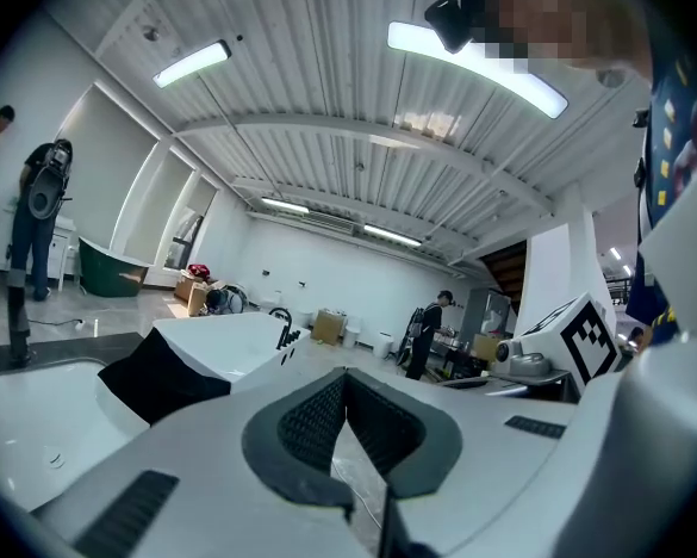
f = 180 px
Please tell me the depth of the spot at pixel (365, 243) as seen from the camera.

4604 millimeters.

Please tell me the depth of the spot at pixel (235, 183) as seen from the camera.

3550 millimeters.

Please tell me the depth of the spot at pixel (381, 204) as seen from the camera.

3281 millimeters.

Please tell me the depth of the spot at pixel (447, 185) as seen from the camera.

2180 millimeters.

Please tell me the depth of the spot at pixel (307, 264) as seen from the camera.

4878 millimeters.

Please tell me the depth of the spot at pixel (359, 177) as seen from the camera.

2677 millimeters.

